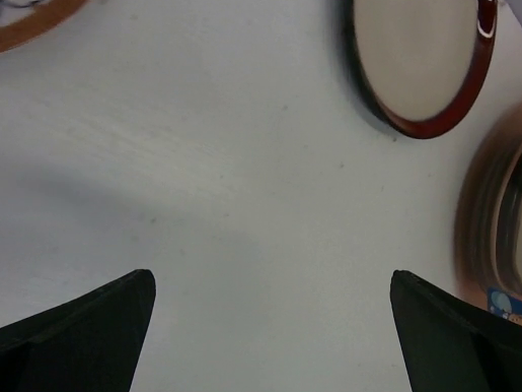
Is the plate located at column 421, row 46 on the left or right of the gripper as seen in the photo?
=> right
